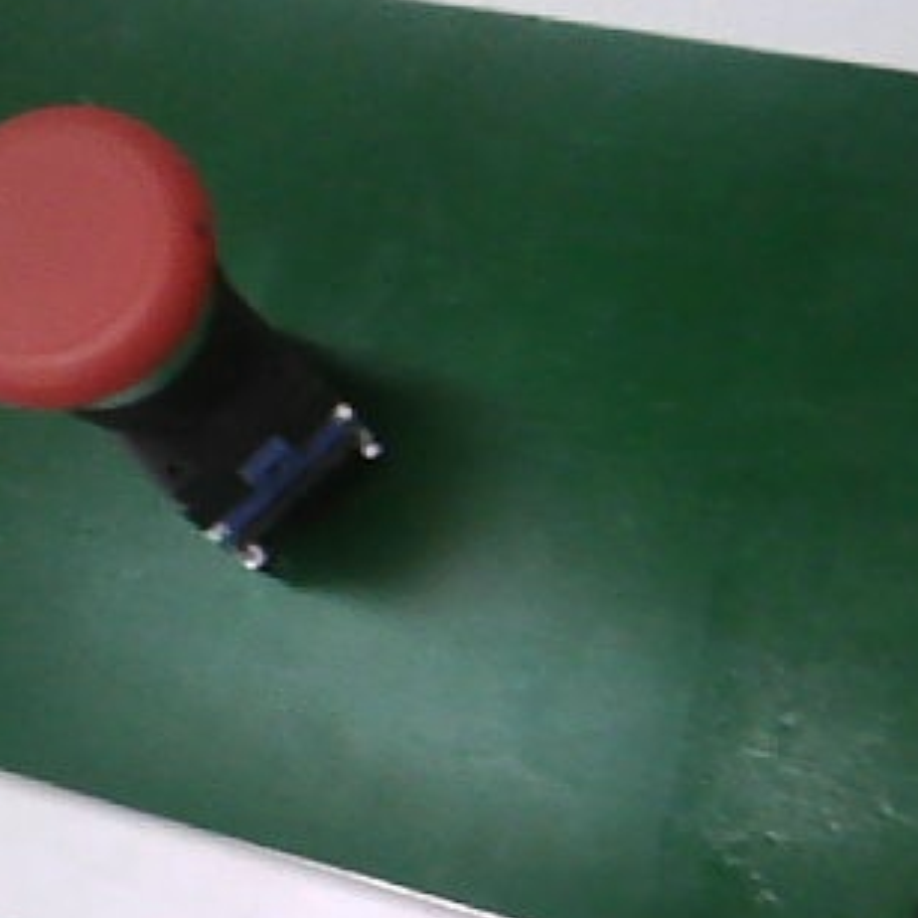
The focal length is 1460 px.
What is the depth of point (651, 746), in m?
0.23
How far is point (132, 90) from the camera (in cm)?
26.7
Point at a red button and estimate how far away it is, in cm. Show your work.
Position in the image: (67, 233)
Opposite edges: (61, 108), (61, 406)
Span in the image = 406 - 108 = 298 px
Physical span ≈ 3.4 cm
Depth = focal length × physical span / span in the image = 1460 × 3.4 / 298 = 16.7 cm
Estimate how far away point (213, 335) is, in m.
0.18
